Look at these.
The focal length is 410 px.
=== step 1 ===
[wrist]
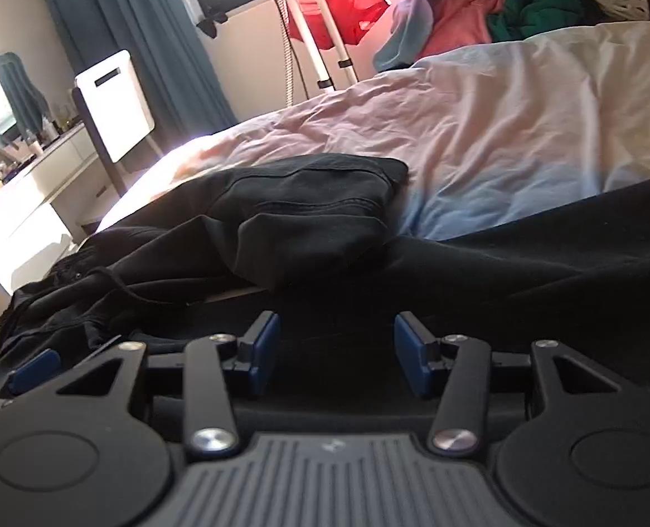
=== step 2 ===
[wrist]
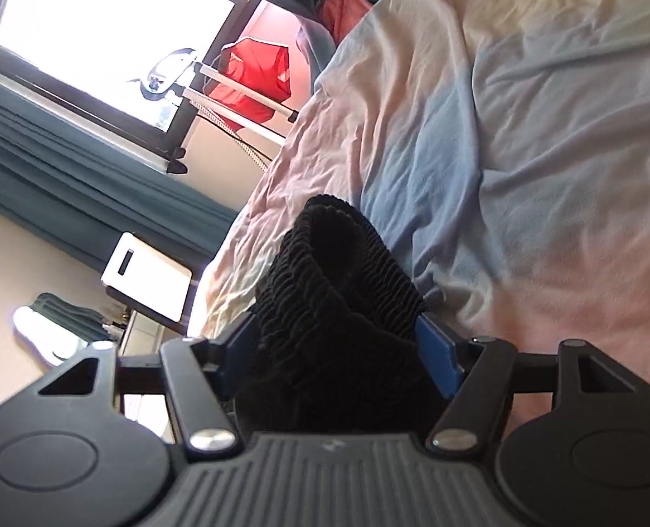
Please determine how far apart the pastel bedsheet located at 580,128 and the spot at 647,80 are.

0.057 m

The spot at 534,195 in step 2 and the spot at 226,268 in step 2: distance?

0.644 m

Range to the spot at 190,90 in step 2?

1.186 m

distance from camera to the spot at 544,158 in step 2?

0.223 m

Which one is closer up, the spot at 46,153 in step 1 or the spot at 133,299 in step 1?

the spot at 133,299 in step 1

